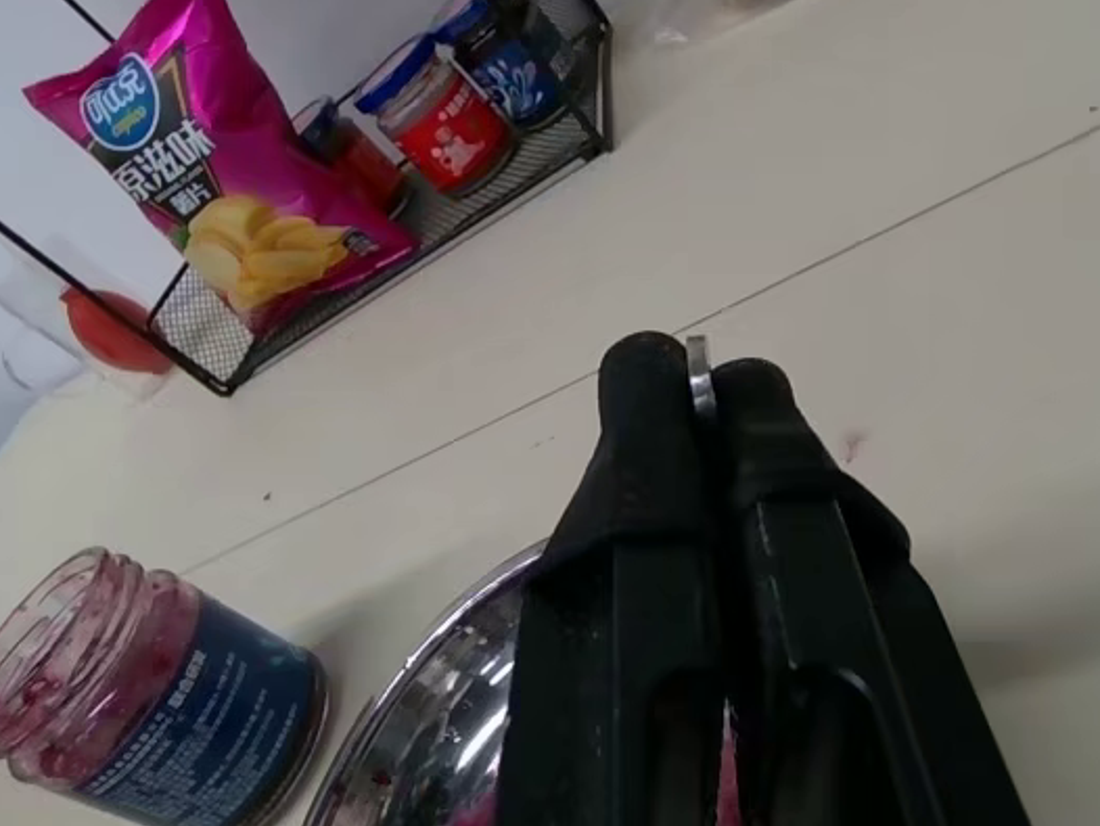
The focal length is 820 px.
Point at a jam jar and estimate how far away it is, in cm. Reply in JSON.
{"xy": [126, 695], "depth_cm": 21.9}
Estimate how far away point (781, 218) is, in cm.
28.5
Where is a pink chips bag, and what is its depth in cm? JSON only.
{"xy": [176, 109], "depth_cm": 44.7}
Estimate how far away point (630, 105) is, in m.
0.448
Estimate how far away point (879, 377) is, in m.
0.207
